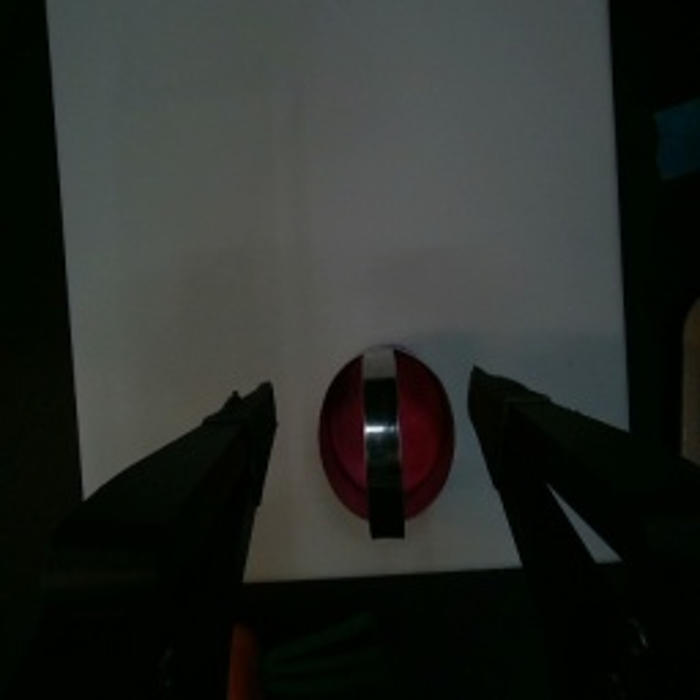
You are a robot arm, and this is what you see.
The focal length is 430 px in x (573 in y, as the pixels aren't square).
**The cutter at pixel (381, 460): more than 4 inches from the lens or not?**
yep

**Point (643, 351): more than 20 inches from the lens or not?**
nope

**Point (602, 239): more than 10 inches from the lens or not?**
nope

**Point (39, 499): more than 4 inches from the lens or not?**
yep

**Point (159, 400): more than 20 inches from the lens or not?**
nope

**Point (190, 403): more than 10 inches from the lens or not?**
nope

